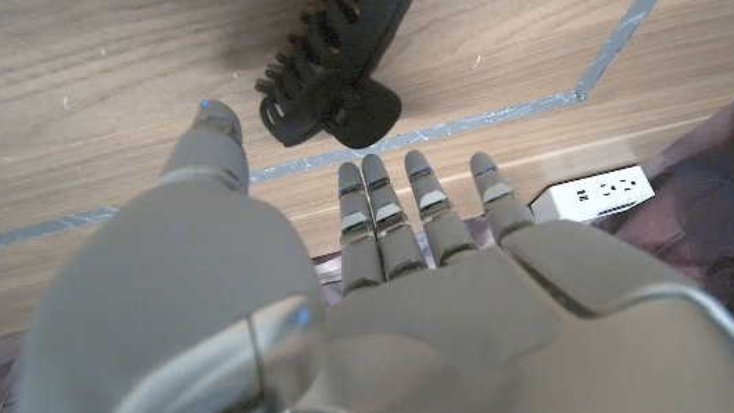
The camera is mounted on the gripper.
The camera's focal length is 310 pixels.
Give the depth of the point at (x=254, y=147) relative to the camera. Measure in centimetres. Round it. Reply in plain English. About 22 centimeters from the camera.
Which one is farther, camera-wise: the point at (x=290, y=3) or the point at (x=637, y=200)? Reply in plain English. The point at (x=637, y=200) is the farther one.
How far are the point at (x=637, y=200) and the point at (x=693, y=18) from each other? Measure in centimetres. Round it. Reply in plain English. 30 centimeters or so.
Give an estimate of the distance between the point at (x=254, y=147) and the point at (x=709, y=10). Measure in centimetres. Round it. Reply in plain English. The distance is about 31 centimeters.
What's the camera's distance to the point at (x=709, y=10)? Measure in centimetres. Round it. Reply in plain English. Maybe 18 centimeters.
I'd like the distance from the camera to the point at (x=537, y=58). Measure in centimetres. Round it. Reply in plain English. Looks like 19 centimeters.
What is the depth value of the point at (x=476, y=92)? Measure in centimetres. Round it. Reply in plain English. Looks like 21 centimeters.
